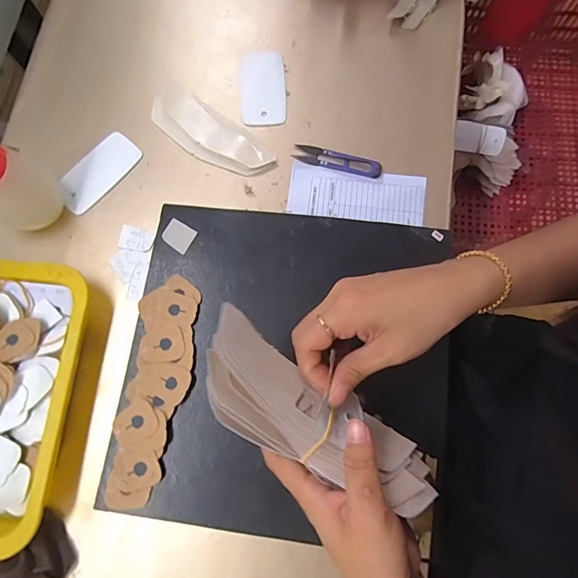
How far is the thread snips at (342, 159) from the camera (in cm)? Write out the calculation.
Edges: (295, 149), (382, 169)
Actual span ≈ 10.1 cm
Apparent span = √((382 − 295)² + (169 − 149)²) = 89 px
Focal length ≈ 410 px
Distance = focal length × actual span / apparent span = 410 × 10.1 / 89 = 46.5 cm
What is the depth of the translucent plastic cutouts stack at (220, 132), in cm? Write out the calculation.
Edges: (155, 97), (267, 169)
Actual span ≈ 15.5 cm
Apparent span = √((267 − 155)² + (169 − 97)²) = 133 px
Distance = focal length × actual span / apparent span = 410 × 15.5 / 133 = 47.8 cm
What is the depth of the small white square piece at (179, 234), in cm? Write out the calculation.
Edges: (165, 227), (191, 244)
Actual span ≈ 3.2 cm
Apparent span = √((191 − 165)² + (244 − 227)²) = 31 px
Distance = focal length × actual span / apparent span = 410 × 3.2 / 31 = 42.3 cm
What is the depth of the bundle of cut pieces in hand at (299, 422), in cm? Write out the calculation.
Edges: (209, 350), (425, 511)
Actual span ≈ 19.3 cm
Apparent span = √((425 − 209)² + (511 − 350)²) = 269 px
Distance = focal length × actual span / apparent span = 410 × 19.3 / 269 = 29.4 cm
